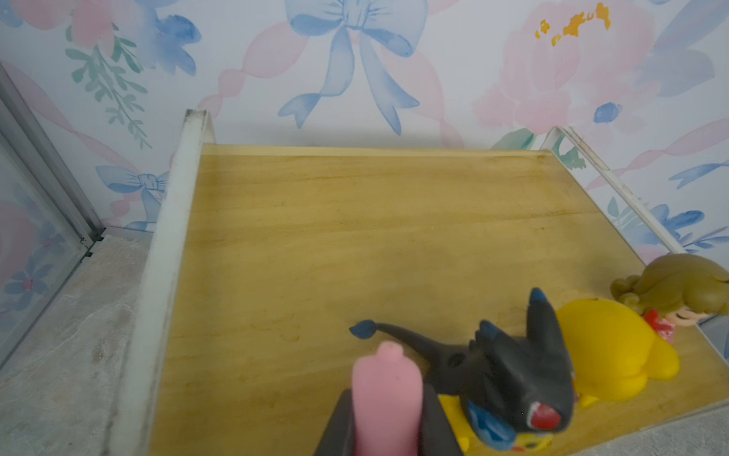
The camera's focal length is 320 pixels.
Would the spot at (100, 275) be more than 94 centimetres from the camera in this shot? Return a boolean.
False
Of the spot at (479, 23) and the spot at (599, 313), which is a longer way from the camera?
The spot at (479, 23)
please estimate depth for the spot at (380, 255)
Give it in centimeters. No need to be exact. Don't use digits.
Eighteen centimetres
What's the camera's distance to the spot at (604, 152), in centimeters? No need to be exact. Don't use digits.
Forty-two centimetres
